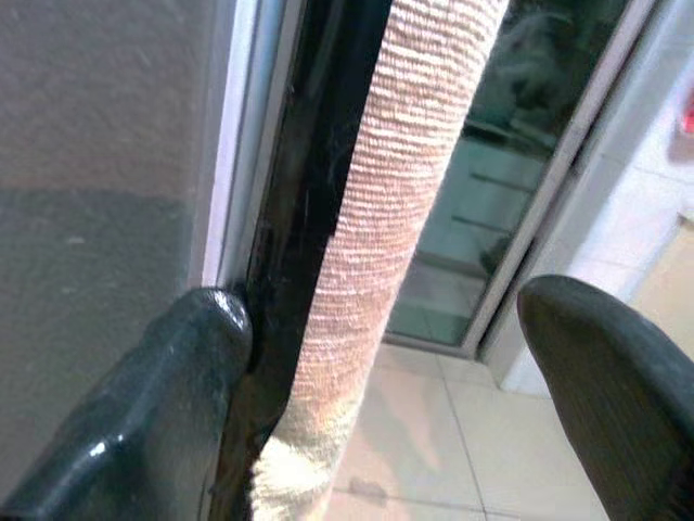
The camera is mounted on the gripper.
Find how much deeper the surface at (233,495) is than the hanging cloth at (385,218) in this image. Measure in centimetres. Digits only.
2.1
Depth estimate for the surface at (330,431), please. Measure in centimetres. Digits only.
12.2
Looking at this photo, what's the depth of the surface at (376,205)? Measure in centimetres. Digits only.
9.1
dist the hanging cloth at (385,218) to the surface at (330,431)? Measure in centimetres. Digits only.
6.4
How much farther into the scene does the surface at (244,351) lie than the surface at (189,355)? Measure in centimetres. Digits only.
2.1
